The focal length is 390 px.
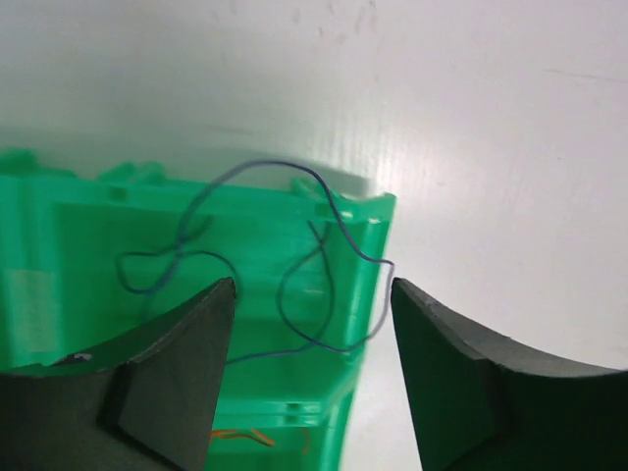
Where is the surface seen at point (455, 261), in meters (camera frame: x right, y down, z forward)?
(0.106, 0.015, 0.292)

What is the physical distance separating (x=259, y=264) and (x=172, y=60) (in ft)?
0.450

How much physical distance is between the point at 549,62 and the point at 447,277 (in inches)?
6.44

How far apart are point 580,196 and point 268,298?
0.817 ft

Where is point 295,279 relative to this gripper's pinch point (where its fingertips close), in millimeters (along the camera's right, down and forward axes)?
(-13, 10, 125)

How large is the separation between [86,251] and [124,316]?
0.070 m

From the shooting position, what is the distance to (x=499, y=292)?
0.307 metres

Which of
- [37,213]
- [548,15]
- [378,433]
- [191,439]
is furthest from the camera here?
[378,433]

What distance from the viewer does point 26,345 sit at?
17.9 centimetres

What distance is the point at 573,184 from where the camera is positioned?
28.8 centimetres

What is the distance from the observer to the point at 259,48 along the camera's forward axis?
0.228m

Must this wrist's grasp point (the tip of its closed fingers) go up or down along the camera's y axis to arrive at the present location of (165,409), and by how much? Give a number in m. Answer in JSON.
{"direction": "down", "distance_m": 0.019}

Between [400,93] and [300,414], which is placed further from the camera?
[400,93]

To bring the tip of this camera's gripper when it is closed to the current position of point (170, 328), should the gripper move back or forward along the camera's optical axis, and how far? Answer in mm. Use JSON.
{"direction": "back", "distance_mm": 56}

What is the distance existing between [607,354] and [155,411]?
40.4cm

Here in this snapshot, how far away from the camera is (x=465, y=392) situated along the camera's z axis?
0.076 m

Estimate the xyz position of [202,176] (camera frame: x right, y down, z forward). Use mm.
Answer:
(-73, -42, 246)

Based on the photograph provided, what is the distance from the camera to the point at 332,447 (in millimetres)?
280

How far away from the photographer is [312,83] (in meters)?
0.239

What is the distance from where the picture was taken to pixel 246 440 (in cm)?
30.7

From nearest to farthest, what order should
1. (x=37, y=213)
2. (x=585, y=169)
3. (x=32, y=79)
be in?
(x=37, y=213) < (x=32, y=79) < (x=585, y=169)

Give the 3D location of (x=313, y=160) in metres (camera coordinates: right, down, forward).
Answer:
(-0.002, -0.053, 0.253)

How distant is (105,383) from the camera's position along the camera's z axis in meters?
0.060

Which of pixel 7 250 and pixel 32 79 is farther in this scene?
pixel 32 79

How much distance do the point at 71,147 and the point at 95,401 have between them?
0.222m

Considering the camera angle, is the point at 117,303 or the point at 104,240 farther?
the point at 117,303

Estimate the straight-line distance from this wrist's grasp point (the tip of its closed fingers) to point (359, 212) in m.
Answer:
0.080
